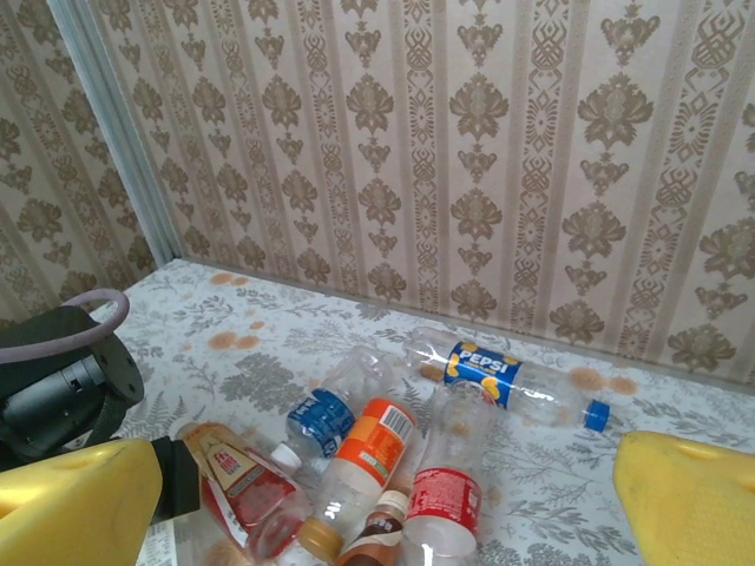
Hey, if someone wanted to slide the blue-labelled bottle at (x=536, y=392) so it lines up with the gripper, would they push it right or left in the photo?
Left.
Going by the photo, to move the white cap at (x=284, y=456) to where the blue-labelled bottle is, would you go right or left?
Right.
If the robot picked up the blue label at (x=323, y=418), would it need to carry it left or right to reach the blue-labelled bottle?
Right.
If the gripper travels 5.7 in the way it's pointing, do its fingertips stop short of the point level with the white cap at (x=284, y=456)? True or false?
True.
